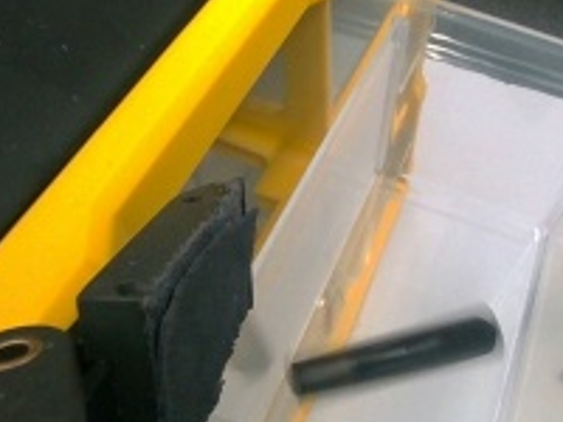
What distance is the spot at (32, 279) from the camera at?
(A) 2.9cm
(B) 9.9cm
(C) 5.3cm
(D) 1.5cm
(B)

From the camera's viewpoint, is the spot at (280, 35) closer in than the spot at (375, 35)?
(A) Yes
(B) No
(A)

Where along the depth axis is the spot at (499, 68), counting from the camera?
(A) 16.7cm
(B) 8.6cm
(A)

